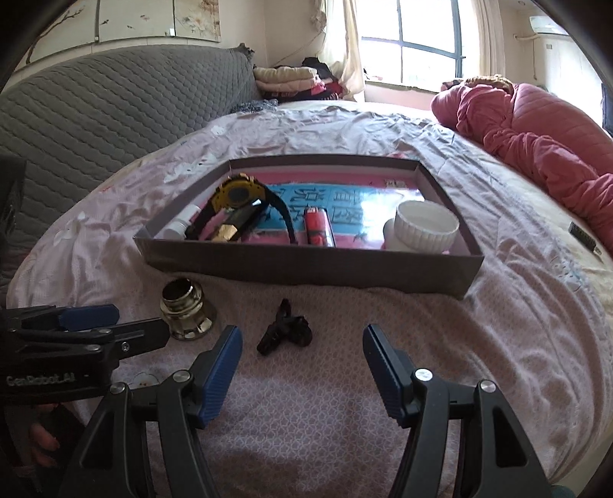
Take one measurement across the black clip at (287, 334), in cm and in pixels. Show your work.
True size: about 2.7 cm
Opposite edges: (270, 324), (307, 345)
Apparent size = sqrt((307 - 270)^2 + (345 - 324)^2) = 43 px
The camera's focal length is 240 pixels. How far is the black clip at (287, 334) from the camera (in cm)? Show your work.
Distance from the camera = focal length * true size / apparent size = 240 * 2.7 / 43 = 15.1 cm
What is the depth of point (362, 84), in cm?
190.8
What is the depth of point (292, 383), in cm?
12.4
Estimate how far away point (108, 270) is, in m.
0.205
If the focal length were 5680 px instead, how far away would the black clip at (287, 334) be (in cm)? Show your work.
Distance from the camera = focal length * true size / apparent size = 5680 * 2.7 / 43 = 356.7 cm
